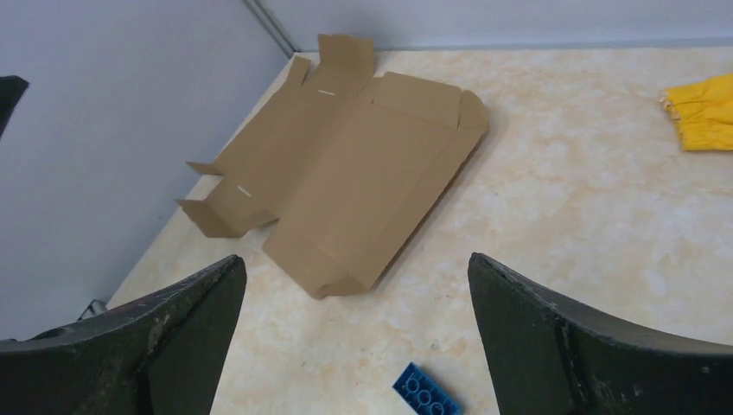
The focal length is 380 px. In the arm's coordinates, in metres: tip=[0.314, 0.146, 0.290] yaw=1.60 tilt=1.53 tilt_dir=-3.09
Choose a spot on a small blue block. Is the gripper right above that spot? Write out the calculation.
Small blue block: at (418, 389)
Spot straight below the gripper: (496, 393)
Error right in the picture ≈ -0.069 m
Error up in the picture ≈ 0.007 m
Picture right, in the arm's axes = (cos(yaw), sin(yaw)) = (cos(1.60), sin(1.60)) = (-0.029, 1.000)
Picture up, in the arm's axes = (-sin(yaw), cos(yaw)) = (-1.000, -0.029)
Move = error right · picture right + error up · picture up = -0.069 · (-0.029, 1.000) + 0.007 · (-1.000, -0.029) = (-0.005, -0.069) m
Goal = tip + move = (0.314, 0.146) + (-0.005, -0.069) = (0.309, 0.077) m
Distance to move = √((-0.005)² + (-0.069)²) = 0.069 m
Lined up (within 0.02 m)? 0.069 ≥ 0.02, so no
